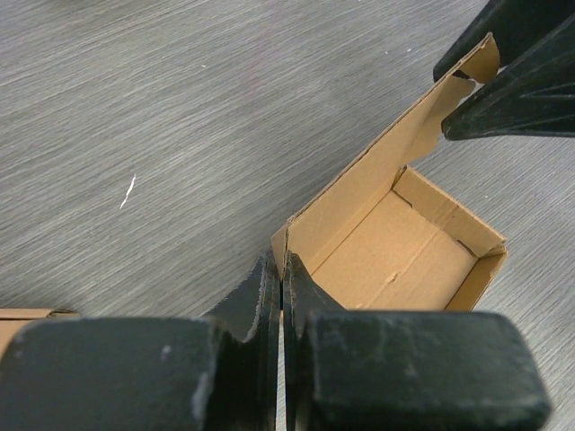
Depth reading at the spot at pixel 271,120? 0.266 m.
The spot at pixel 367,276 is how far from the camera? Roughly 0.232 m from the viewpoint.
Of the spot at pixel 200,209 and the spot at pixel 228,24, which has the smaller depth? The spot at pixel 200,209 is in front.
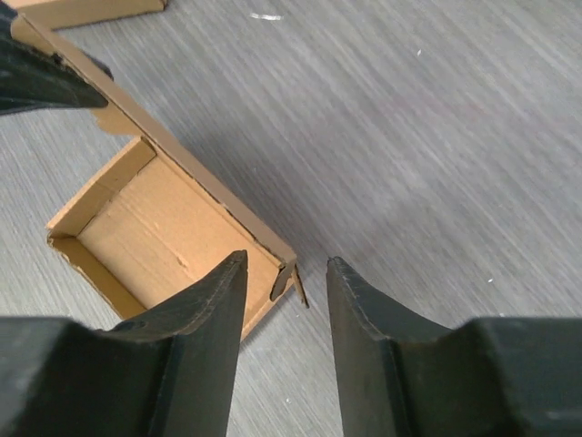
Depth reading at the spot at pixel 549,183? 0.211 m.
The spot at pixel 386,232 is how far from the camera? Roughly 0.225 m from the viewpoint.
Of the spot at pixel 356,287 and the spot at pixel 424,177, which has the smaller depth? The spot at pixel 356,287 is in front.
